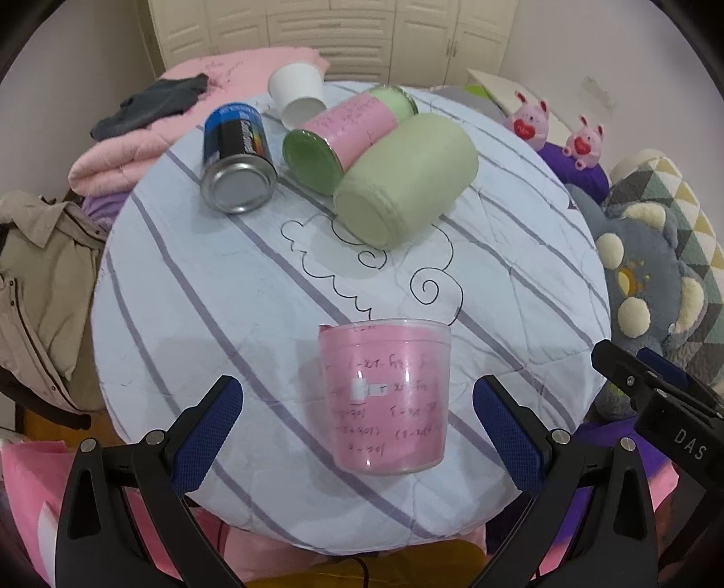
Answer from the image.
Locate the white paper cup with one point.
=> (297,92)
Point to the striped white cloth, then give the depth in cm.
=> (190,290), 18.6 cm
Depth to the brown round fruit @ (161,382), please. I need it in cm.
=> no brown round fruit in view
